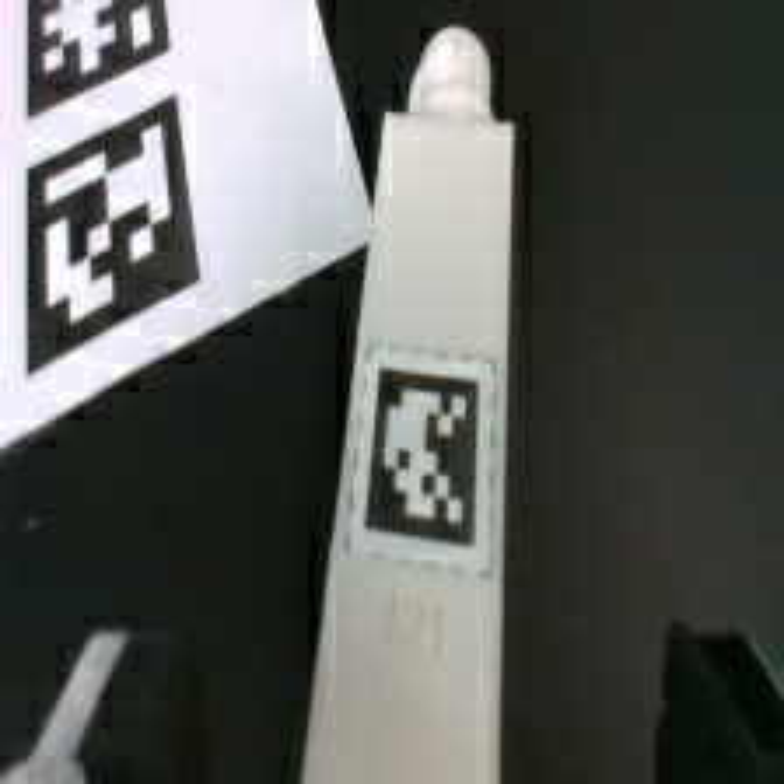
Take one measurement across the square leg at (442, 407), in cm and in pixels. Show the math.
True size ≈ 3.0 cm
Edges: (350, 404), (504, 410)
Apparent size = √((504 - 350)² + (410 - 404)²) = 154 px
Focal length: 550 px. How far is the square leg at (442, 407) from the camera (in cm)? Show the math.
Depth = focal length · true size / apparent size = 550 · 3.0 / 154 = 10.7 cm
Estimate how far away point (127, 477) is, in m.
0.140
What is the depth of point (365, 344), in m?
0.112
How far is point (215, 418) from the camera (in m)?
0.144
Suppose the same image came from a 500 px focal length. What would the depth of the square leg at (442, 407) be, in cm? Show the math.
Depth = focal length · true size / apparent size = 500 · 3.0 / 154 = 9.7 cm
